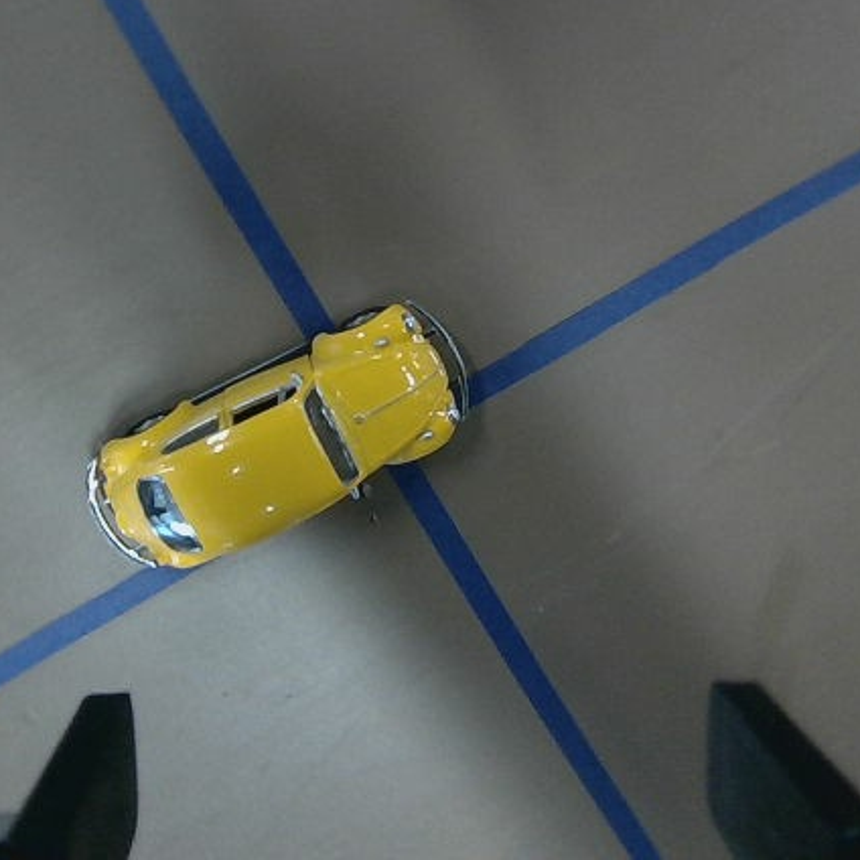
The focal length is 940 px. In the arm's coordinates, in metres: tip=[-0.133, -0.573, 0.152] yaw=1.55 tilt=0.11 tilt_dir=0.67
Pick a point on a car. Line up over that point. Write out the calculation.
Car: pixel (209, 475)
Going straight down, the gripper lands at: (353, 485)
Error right in the picture ≈ -0.042 m
Error up in the picture ≈ 0.006 m
Picture right, in the arm's axes = (cos(yaw), sin(yaw)) = (cos(1.55), sin(1.55)) = (0.021, 1.000)
Picture up, in the arm's axes = (-sin(yaw), cos(yaw)) = (-1.000, 0.021)
Move = error right × picture right + error up × picture up = -0.042 × (0.021, 1.000) + 0.006 × (-1.000, 0.021) = (-0.007, -0.042) m
Goal = tip + move = (-0.133, -0.573) + (-0.007, -0.042) = (-0.140, -0.615) m
Length of the move = √((-0.007)² + (-0.042)²) = 0.043 m
Already lined up (within 0.02 m)? 0.043 ≥ 0.02, so no
